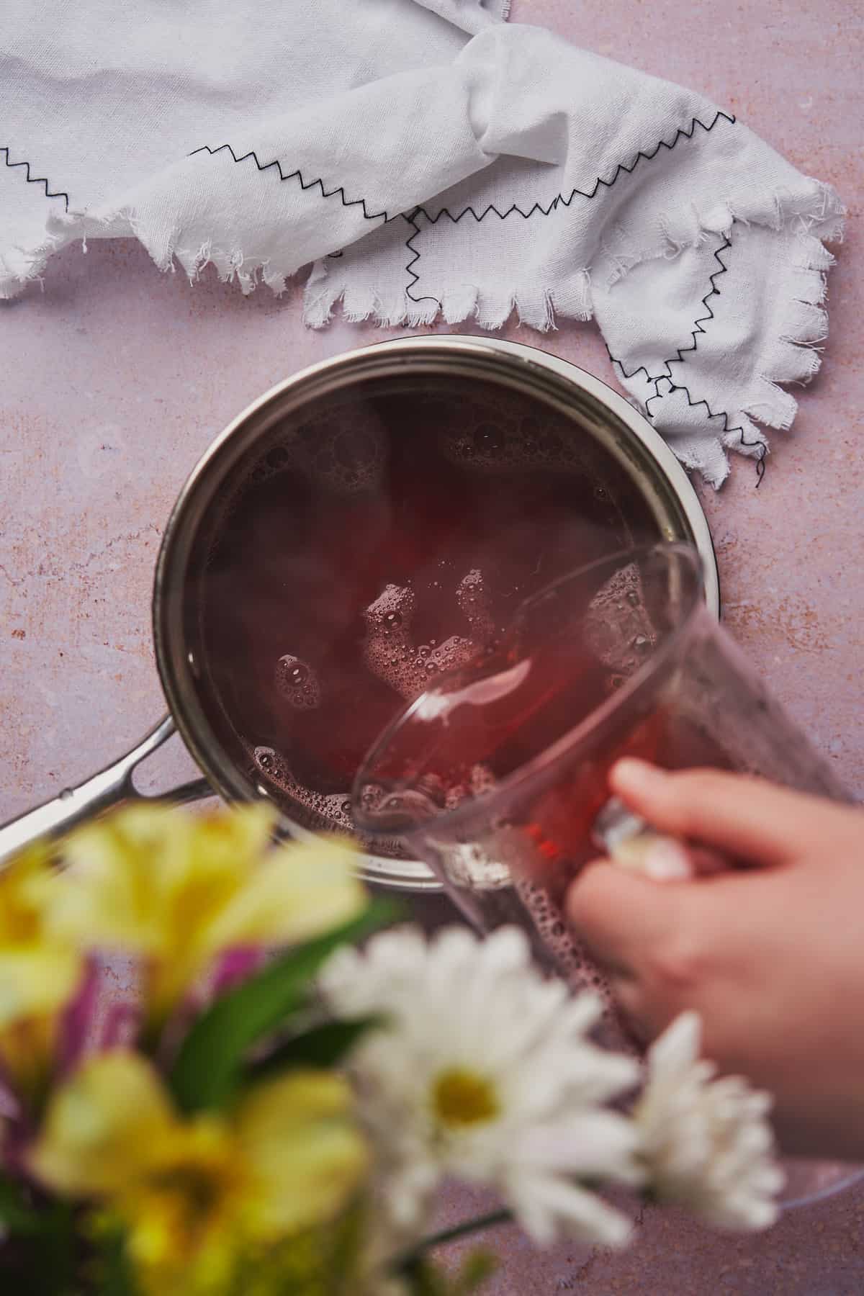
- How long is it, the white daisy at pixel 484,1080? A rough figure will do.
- 0.07 m
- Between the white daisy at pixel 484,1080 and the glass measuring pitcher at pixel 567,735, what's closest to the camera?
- The white daisy
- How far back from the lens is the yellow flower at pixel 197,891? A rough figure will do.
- 0.28 m
